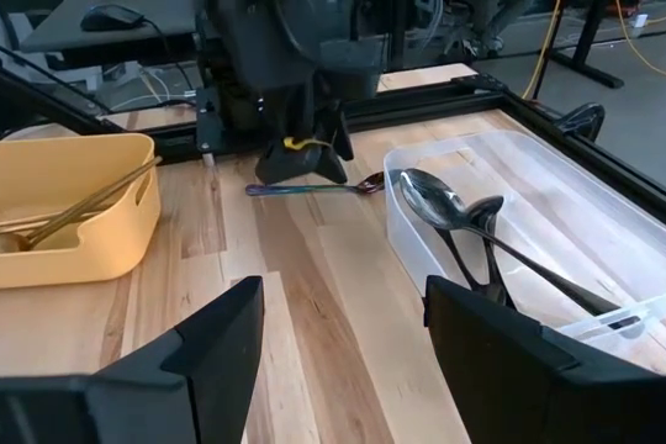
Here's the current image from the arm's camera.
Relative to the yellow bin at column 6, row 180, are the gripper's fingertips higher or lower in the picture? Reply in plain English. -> In the picture, the gripper's fingertips appear lower than the yellow bin at column 6, row 180.
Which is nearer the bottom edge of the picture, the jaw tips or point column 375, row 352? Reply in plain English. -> Point column 375, row 352 is nearer the bottom of the picture than the jaw tips.
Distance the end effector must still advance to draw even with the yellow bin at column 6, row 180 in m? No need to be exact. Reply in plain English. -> Along the gripper's pointing direction, the yellow bin lies ahead of the fingertips by 0.30 metres.
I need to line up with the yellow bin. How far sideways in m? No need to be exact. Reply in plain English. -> Lining my fingers up with the yellow bin takes a sideways move of 0.33 metres left.
